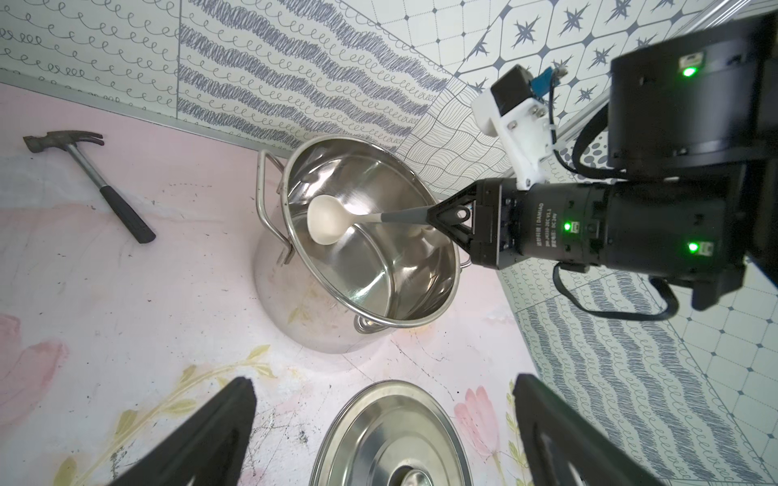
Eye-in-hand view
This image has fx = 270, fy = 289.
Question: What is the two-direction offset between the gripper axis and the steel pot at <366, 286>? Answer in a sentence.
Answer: It's 3.2 centimeters left and 20.8 centimeters down in the gripper's frame.

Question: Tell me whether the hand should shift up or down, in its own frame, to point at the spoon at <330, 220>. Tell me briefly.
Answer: Move down.

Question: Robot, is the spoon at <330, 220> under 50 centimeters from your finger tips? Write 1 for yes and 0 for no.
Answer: 1

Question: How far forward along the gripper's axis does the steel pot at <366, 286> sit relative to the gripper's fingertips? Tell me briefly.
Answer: The steel pot at <366, 286>: 33.9 centimeters.

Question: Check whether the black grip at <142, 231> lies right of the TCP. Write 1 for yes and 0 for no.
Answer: 0

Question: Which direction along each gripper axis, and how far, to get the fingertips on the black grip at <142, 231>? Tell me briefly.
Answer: You'd move 29.7 centimeters left, 5.8 centimeters down and 23.9 centimeters forward.

